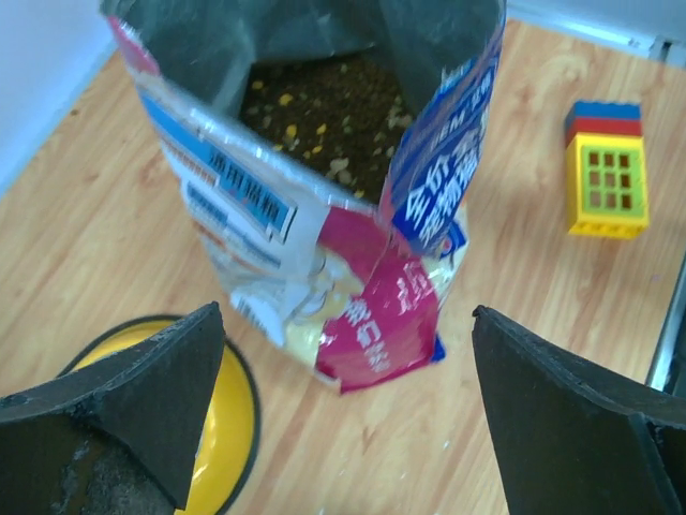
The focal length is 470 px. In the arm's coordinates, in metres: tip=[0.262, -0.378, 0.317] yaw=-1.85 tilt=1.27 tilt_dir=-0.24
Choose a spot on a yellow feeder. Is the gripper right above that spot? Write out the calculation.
Yellow feeder: pixel (221, 440)
Spot straight below the gripper: (383, 401)
Error right in the image: about -0.139 m
Error up in the image: about -0.036 m
Image right, in the arm's axes = (cos(yaw), sin(yaw)) = (cos(-1.85), sin(-1.85)) = (-0.276, -0.961)
Image up, in the arm's axes = (-sin(yaw), cos(yaw)) = (0.961, -0.276)
Move = error right * image right + error up * image up = -0.139 * (-0.276, -0.961) + (-0.036) * (0.961, -0.276) = (0.004, 0.144) m
Goal = tip + move = (0.262, -0.378) + (0.004, 0.144) = (0.266, -0.234) m
Length of the move = sqrt(0.004^2 + 0.144^2) = 0.144 m
Lined up (within 0.02 m)? 0.144 >= 0.02, so no
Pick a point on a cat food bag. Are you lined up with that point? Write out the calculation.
Cat food bag: pixel (318, 247)
Spot straight below the gripper: (383, 401)
Error right in the image: about -0.022 m
Error up in the image: about 0.051 m
Image right, in the arm's axes = (cos(yaw), sin(yaw)) = (cos(-1.85), sin(-1.85)) = (-0.276, -0.961)
Image up, in the arm's axes = (-sin(yaw), cos(yaw)) = (0.961, -0.276)
Move = error right * image right + error up * image up = -0.022 * (-0.276, -0.961) + 0.051 * (0.961, -0.276) = (0.055, 0.007) m
Goal = tip + move = (0.262, -0.378) + (0.055, 0.007) = (0.317, -0.371) m
Length of the move = sqrt(0.055^2 + 0.007^2) = 0.055 m
Lined up (within 0.02 m)? 0.055 >= 0.02, so no
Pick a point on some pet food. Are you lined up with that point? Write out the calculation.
Pet food: pixel (329, 107)
Spot straight below the gripper: (383, 401)
Error right in the image: about -0.039 m
Error up in the image: about 0.232 m
Image right, in the arm's axes = (cos(yaw), sin(yaw)) = (cos(-1.85), sin(-1.85)) = (-0.276, -0.961)
Image up, in the arm's axes = (-sin(yaw), cos(yaw)) = (0.961, -0.276)
Move = error right * image right + error up * image up = -0.039 * (-0.276, -0.961) + 0.232 * (0.961, -0.276) = (0.234, -0.027) m
Goal = tip + move = (0.262, -0.378) + (0.234, -0.027) = (0.496, -0.405) m
Length of the move = sqrt(0.234^2 + (-0.027)^2) = 0.236 m
Lined up (within 0.02 m)? 0.236 >= 0.02, so no
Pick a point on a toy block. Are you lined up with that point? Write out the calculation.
Toy block: pixel (607, 173)
Spot straight below the gripper: (383, 401)
Error right in the image: about 0.220 m
Error up in the image: about 0.209 m
Image right, in the arm's axes = (cos(yaw), sin(yaw)) = (cos(-1.85), sin(-1.85)) = (-0.276, -0.961)
Image up, in the arm's axes = (-sin(yaw), cos(yaw)) = (0.961, -0.276)
Move = error right * image right + error up * image up = 0.220 * (-0.276, -0.961) + 0.209 * (0.961, -0.276) = (0.140, -0.269) m
Goal = tip + move = (0.262, -0.378) + (0.140, -0.269) = (0.402, -0.647) m
Length of the move = sqrt(0.140^2 + (-0.269)^2) = 0.303 m
Lined up (within 0.02 m)? 0.303 >= 0.02, so no
